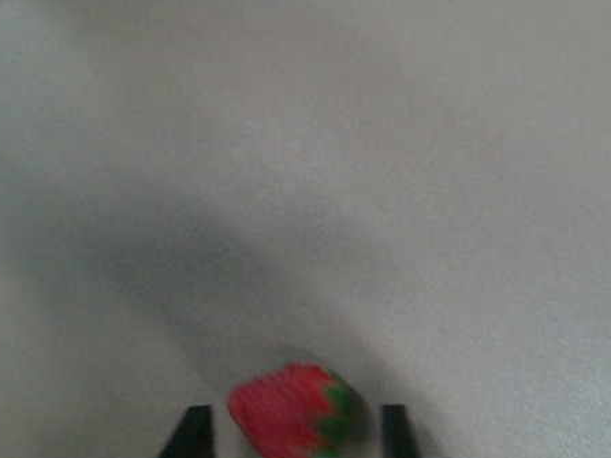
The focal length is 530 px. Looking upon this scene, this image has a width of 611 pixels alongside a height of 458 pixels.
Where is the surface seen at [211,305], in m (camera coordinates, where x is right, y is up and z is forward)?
(-0.032, -0.026, 0.181)

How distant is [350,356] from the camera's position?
0.555ft

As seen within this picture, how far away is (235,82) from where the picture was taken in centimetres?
19.8

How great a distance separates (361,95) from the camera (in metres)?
0.19

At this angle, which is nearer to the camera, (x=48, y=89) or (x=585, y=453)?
(x=585, y=453)

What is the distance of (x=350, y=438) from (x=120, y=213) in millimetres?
112

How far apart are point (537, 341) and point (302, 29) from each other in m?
0.14

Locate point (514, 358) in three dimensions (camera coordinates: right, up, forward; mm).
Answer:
(65, -40, 159)

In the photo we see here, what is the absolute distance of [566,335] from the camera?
0.16 metres

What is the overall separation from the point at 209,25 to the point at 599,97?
0.14 m

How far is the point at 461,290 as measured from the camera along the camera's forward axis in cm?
16.7

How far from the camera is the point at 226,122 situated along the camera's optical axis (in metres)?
0.20

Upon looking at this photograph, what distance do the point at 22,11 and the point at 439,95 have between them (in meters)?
0.17

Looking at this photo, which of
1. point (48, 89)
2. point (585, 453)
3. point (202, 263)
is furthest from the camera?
point (48, 89)

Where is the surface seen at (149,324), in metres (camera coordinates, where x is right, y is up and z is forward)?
(-0.053, -0.033, 0.184)

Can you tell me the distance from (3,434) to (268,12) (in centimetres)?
17.8

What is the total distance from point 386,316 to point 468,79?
3.39 inches

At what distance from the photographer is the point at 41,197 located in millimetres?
203

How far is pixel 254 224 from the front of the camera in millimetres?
185

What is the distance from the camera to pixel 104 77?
0.21 meters

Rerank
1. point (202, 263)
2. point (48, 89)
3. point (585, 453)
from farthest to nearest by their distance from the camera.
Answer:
1. point (48, 89)
2. point (202, 263)
3. point (585, 453)

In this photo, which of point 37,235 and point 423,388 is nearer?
point 423,388

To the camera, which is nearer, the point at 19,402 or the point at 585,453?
the point at 585,453
